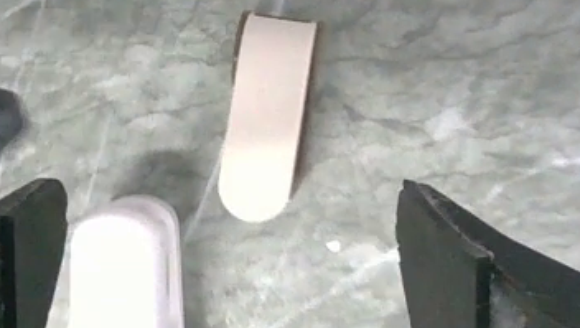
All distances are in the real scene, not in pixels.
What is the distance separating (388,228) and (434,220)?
136mm

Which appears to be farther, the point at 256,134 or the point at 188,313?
the point at 188,313

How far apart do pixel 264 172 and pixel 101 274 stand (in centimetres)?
6.0

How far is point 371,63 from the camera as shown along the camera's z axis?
246 millimetres

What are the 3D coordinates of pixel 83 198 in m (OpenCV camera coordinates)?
(-0.076, 0.012, 0.260)

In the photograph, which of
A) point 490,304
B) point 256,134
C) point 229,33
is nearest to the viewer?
point 490,304

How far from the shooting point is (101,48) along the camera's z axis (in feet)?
0.82

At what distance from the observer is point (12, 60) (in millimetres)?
254

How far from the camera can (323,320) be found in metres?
0.26

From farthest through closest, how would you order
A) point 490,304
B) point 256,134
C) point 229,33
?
point 229,33, point 256,134, point 490,304

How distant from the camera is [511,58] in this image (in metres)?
0.24

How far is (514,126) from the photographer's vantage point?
24.7cm

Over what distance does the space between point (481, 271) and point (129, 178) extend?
0.18m

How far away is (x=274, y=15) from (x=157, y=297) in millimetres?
102

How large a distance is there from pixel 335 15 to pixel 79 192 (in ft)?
0.37

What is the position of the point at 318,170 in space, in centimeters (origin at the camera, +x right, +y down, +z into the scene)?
(1.0, 0.2, 25.3)

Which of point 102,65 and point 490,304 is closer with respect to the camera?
point 490,304

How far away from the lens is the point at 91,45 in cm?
25.1

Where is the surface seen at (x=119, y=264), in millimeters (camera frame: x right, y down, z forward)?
(-53, 31, 222)

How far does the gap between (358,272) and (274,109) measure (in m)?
0.07

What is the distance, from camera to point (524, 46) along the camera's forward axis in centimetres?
24.2

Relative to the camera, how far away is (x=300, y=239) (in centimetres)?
25.8
